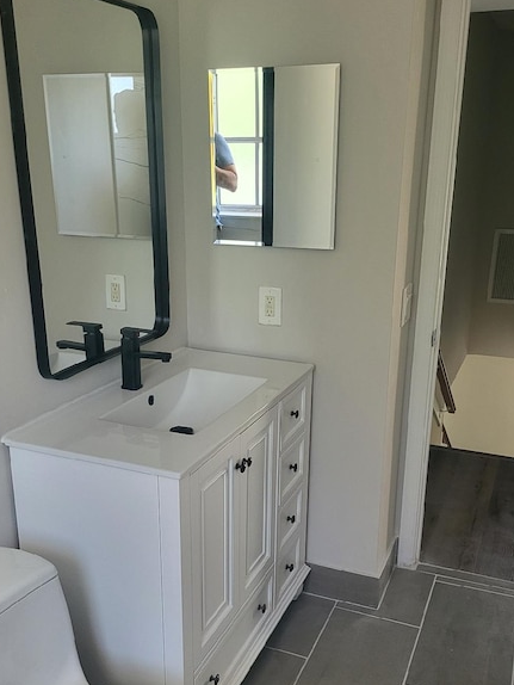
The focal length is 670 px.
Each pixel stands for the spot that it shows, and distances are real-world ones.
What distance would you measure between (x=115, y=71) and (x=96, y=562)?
1.28 metres

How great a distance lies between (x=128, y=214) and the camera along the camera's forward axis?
1974mm

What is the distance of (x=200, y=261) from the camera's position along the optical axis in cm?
230

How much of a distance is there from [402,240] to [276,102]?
22.0 inches

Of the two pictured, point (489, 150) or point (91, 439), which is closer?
point (91, 439)

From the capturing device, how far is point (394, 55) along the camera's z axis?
191 cm

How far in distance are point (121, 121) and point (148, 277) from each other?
452 mm

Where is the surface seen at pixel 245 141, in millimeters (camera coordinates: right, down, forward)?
(-36, -617, 2128)

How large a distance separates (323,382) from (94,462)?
3.08 feet

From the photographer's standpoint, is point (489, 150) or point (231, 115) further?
point (489, 150)

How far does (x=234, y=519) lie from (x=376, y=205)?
100 centimetres

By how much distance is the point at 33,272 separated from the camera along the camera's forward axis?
1.63 meters

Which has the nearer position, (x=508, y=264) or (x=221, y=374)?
(x=221, y=374)

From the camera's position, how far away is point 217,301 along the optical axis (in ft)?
7.56

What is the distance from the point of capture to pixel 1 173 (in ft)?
5.06

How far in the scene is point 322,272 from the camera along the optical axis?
84.2 inches

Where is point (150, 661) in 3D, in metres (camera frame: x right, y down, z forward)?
(-0.25, 0.76, 1.57)

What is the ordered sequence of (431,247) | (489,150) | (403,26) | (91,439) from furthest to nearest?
(489,150), (431,247), (403,26), (91,439)

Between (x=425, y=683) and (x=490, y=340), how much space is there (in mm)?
4018

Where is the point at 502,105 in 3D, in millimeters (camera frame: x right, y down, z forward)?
(1831, -1754, 5098)

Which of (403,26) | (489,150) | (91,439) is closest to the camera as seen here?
(91,439)

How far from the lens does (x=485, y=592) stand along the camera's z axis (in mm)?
2382

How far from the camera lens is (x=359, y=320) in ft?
6.95
